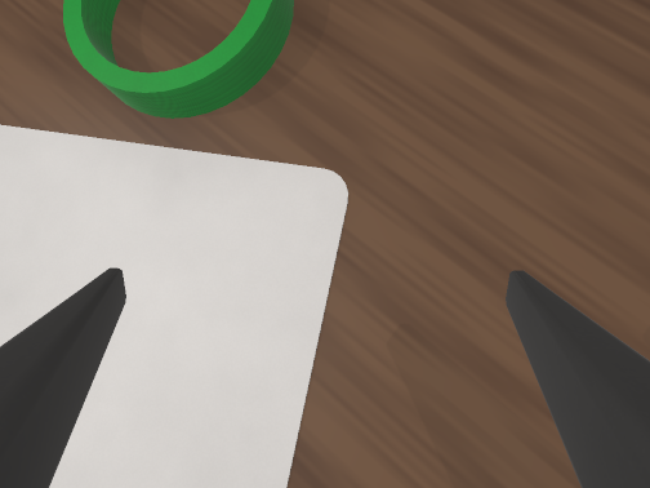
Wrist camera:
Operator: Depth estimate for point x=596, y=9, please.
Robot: Its depth is about 23 cm.
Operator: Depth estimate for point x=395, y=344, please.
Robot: Its depth is about 22 cm.
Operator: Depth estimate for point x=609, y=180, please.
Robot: Its depth is about 22 cm.
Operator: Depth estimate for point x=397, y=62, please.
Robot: Its depth is about 25 cm.
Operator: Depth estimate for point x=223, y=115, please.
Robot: Its depth is about 26 cm.
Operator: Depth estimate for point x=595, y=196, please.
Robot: Its depth is about 22 cm.
